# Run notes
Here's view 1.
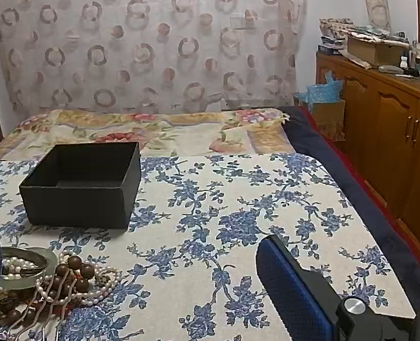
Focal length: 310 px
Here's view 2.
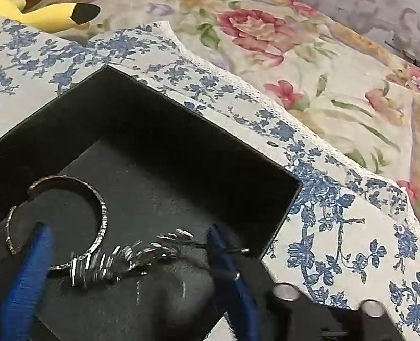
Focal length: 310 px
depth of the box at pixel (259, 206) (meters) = 0.16
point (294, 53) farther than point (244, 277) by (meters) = 0.77
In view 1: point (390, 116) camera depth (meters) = 1.41
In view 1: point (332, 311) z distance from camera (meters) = 0.07
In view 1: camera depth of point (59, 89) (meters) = 2.08
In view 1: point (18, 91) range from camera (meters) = 2.04
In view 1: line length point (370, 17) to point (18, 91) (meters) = 2.66
